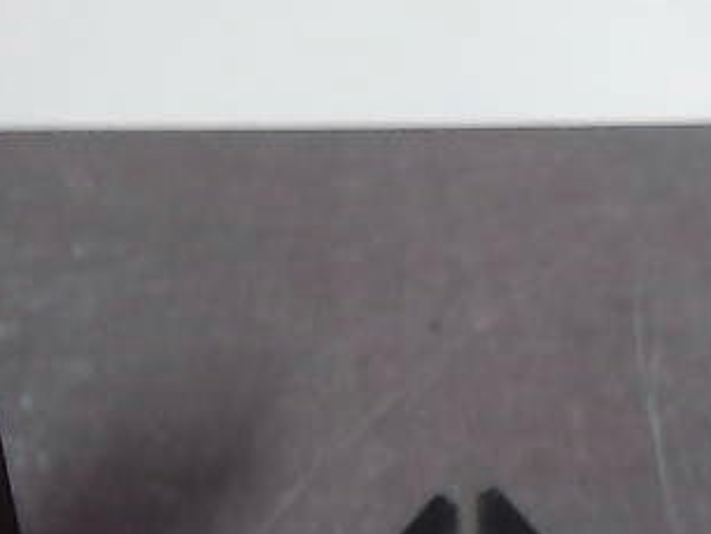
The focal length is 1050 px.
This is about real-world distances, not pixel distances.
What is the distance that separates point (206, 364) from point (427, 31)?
337mm

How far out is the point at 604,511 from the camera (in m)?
0.35

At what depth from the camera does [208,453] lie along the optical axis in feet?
1.25

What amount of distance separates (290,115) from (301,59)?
3.9 cm

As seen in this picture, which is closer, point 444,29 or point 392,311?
point 392,311

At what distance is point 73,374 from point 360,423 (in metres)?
0.12

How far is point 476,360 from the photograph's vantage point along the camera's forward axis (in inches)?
17.17

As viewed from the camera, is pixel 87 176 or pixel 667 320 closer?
pixel 667 320

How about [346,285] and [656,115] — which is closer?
[346,285]

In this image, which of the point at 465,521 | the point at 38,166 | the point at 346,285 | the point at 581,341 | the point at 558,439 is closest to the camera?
the point at 465,521

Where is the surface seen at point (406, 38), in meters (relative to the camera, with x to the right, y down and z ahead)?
(0.034, -0.150, 0.691)

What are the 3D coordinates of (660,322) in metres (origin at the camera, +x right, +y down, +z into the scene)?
(0.138, 0.025, 0.463)

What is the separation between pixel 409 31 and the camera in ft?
2.26

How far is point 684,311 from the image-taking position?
0.47m

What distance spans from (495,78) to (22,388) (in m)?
0.40

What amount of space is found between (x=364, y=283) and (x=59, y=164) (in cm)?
24.2

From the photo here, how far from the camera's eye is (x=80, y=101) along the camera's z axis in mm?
706

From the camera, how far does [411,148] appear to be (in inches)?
26.59

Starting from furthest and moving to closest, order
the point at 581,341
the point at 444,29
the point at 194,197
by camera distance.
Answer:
1. the point at 444,29
2. the point at 194,197
3. the point at 581,341

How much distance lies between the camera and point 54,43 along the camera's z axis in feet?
2.27

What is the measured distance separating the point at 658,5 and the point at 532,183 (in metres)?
0.17

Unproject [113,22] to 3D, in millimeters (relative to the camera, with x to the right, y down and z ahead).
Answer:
(-152, -155, 686)

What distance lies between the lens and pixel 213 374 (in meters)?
0.43
